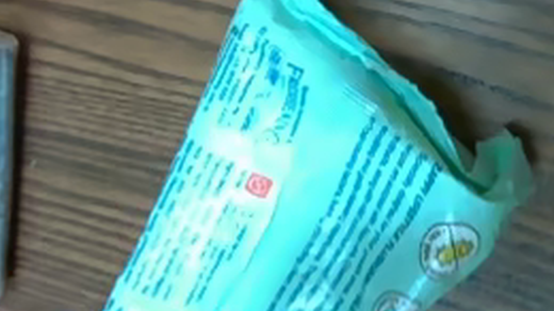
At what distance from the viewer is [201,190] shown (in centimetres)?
15.3

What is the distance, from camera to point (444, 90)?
0.15 meters

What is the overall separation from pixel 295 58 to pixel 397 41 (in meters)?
0.03

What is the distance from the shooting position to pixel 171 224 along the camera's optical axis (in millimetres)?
159

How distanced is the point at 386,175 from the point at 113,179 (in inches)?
3.53

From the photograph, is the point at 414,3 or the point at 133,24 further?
the point at 133,24

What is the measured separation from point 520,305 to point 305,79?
0.243 ft

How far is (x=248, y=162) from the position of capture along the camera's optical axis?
0.478 feet

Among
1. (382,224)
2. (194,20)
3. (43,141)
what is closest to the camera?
(382,224)

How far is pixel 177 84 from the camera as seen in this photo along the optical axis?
0.18m

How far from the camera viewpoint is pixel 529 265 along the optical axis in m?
0.15

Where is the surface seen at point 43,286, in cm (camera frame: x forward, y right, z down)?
(21.0, -6.4, 3.6)

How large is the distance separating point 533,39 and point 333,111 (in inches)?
1.93

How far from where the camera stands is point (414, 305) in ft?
0.44

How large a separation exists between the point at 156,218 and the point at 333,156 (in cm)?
4.7

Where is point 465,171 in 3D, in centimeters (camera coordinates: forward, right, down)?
(12.8, 3.6, 0.3)

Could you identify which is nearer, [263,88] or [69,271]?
[263,88]

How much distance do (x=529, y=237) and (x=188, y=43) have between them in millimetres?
96

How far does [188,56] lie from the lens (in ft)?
0.59

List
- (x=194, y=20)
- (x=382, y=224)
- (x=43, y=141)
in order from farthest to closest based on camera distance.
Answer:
(x=43, y=141), (x=194, y=20), (x=382, y=224)

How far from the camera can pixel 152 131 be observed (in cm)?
18.7

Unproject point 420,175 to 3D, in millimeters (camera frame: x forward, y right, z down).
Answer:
(127, 27, 4)

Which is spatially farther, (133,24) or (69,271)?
(69,271)
